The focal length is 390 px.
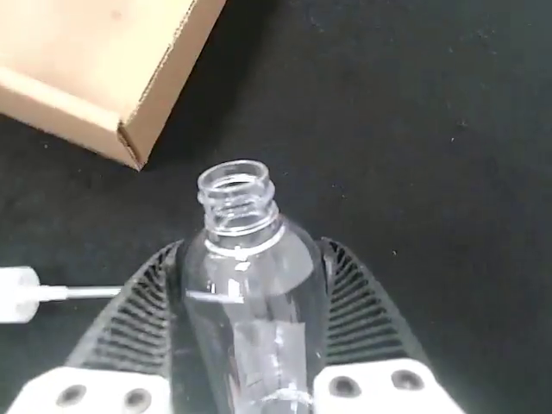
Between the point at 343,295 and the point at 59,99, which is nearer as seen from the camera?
the point at 343,295

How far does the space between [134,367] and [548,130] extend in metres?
0.264

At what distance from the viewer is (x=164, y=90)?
0.596 ft

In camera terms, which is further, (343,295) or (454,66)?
(454,66)

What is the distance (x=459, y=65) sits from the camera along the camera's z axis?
24.2 cm

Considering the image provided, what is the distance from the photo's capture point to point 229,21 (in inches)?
9.11

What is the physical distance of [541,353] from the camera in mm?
207

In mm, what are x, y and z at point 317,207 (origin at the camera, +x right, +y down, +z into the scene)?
(25, 3, 212)

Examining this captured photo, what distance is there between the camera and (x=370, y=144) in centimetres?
22.3

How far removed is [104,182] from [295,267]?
132 mm

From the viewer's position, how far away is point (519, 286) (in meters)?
0.214

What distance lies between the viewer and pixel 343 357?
0.280ft

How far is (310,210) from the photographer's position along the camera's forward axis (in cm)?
21.1

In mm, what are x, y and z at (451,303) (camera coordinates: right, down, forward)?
(95, 53, 208)

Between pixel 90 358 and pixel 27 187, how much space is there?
0.149 m

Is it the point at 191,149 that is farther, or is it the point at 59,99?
the point at 191,149

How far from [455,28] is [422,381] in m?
0.241
